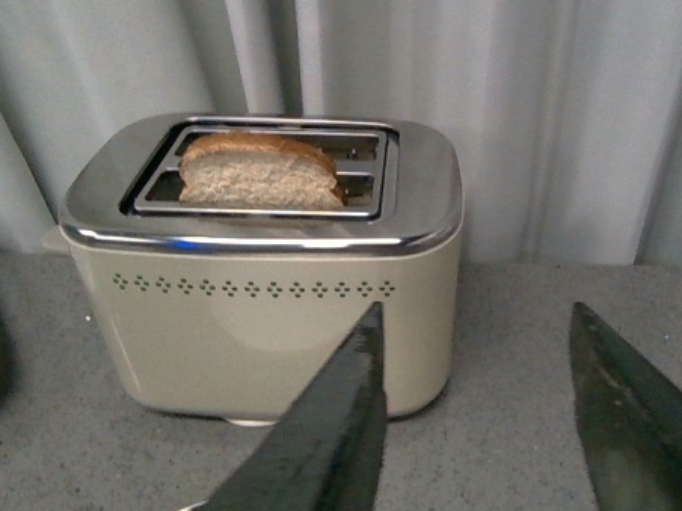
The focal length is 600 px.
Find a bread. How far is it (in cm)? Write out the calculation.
Location: (239, 169)
Opposite edges: (180, 167), (335, 173)
Size in the image = √((335 − 180)² + (173 − 167)²) = 155 px
Actual size ≈ 9.2 cm
Depth = focal length × actual size / size in the image = 600 × 9.2 / 155 = 35.6 cm
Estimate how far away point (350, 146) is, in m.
0.442
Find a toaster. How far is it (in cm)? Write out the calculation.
Location: (222, 303)
Opposite edges: (76, 264), (456, 273)
Size in the image = √((456 − 76)² + (273 − 264)²) = 380 px
Actual size ≈ 23.0 cm
Depth = focal length × actual size / size in the image = 600 × 23.0 / 380 = 36.3 cm
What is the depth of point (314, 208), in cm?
36.1
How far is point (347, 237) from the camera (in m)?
0.344
